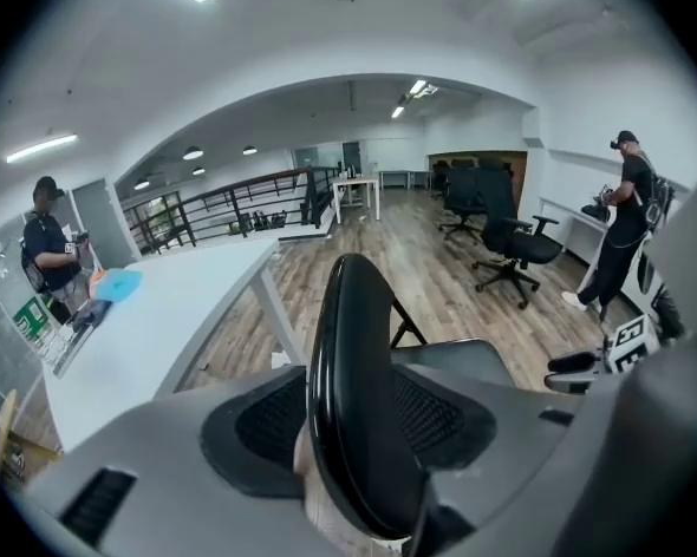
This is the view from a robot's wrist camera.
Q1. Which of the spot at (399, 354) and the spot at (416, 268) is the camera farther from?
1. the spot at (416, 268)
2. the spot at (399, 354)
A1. 1.

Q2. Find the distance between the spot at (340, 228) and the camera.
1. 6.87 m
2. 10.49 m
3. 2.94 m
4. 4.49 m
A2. 3.

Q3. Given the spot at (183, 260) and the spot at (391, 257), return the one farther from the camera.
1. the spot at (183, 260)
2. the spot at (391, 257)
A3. 2.

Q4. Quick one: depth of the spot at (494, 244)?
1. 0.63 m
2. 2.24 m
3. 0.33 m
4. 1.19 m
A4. 4.

